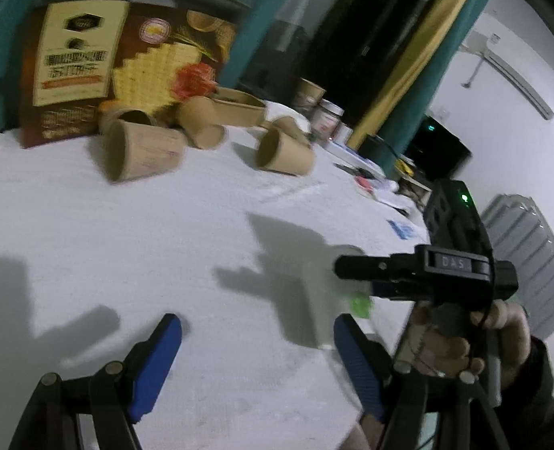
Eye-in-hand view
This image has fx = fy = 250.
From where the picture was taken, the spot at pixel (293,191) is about 39.9 centimetres away.
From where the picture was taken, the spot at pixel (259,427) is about 13.4 centimetres away.
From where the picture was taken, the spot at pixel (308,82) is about 64.3 centimetres away.
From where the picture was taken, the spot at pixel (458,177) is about 165.1 centimetres away.
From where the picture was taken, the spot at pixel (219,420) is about 12.8 centimetres away.
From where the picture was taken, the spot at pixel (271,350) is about 18.9 centimetres away.
